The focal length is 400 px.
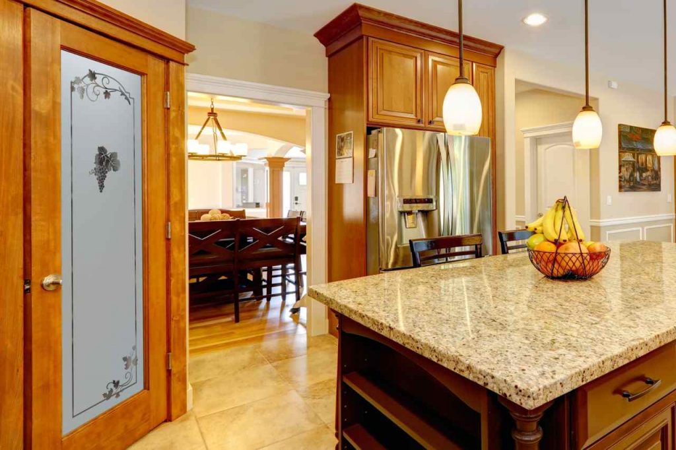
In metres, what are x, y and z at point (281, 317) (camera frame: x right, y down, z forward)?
(-0.54, 0.89, 3.86)

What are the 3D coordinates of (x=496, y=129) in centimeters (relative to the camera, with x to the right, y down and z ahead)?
(141, -85, 356)

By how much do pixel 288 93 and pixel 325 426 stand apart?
2.32 meters

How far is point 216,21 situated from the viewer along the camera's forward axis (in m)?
2.81

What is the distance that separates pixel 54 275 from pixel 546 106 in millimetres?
5190

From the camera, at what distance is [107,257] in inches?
70.9

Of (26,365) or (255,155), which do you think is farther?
(255,155)

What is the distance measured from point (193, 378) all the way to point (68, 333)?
113 centimetres

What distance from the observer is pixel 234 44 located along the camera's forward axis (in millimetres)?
2883

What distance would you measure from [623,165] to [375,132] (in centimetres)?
359

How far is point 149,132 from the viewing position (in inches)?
76.7

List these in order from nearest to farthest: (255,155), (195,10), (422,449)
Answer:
(422,449)
(195,10)
(255,155)

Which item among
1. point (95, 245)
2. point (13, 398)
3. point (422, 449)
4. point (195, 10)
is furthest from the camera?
point (195, 10)

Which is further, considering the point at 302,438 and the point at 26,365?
the point at 302,438

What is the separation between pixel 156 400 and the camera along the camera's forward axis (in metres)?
2.04

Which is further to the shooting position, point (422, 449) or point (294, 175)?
point (294, 175)

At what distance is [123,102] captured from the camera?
1839mm

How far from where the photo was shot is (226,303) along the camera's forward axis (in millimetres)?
4293

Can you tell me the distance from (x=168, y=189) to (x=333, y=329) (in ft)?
6.25

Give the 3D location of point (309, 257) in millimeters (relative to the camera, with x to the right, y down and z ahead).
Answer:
(-233, 272, 3322)

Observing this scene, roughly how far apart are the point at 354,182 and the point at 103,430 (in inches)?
83.4

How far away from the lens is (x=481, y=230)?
129 inches

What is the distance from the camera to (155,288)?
200 centimetres
